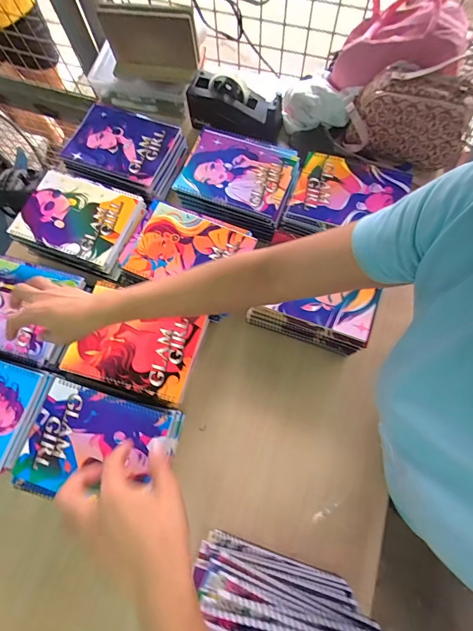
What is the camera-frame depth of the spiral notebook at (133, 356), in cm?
52.7
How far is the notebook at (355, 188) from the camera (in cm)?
60.9
